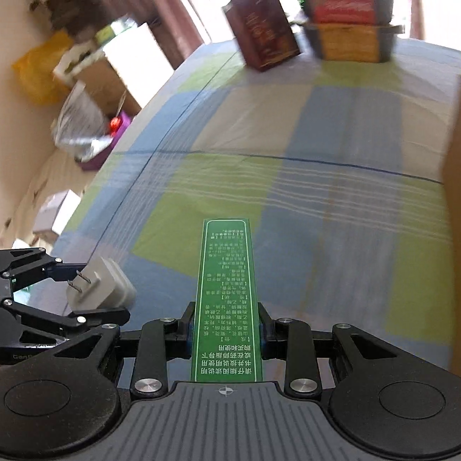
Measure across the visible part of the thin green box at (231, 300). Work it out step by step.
Actual span ≈ 2.7 cm
Edge pixels: (196, 299), (257, 301)
Apparent span = √((257 − 196)² + (301 − 299)²) = 61 px
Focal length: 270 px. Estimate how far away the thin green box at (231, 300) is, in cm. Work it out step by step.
Distance from the camera = focal length × actual span ÷ apparent span = 270 × 2.7 ÷ 61 = 12.0 cm
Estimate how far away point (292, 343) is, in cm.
8.0
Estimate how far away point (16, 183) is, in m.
1.25
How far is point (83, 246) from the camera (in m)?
0.36
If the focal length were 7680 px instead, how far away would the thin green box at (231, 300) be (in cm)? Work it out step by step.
Distance from the camera = focal length × actual span ÷ apparent span = 7680 × 2.7 ÷ 61 = 339.9 cm
